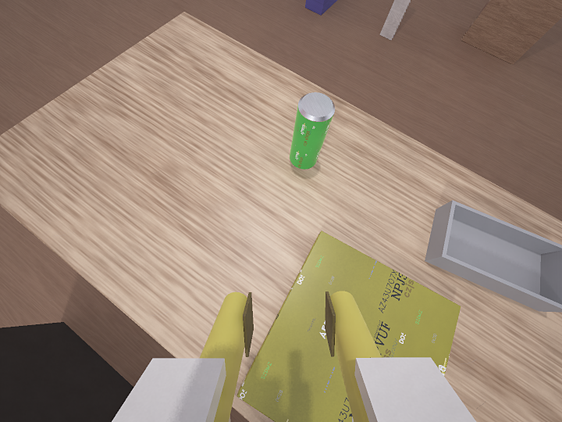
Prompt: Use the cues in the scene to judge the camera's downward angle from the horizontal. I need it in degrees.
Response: 68

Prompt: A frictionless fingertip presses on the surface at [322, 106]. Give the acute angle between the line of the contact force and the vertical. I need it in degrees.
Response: 0

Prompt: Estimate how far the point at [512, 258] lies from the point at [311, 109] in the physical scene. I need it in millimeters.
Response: 422

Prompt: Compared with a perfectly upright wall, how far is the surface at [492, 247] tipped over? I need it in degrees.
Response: 90

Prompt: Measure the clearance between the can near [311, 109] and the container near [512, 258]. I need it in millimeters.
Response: 235

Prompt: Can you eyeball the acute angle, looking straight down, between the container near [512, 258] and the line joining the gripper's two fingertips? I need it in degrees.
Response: 25

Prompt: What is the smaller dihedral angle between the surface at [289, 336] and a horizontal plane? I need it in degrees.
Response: 0

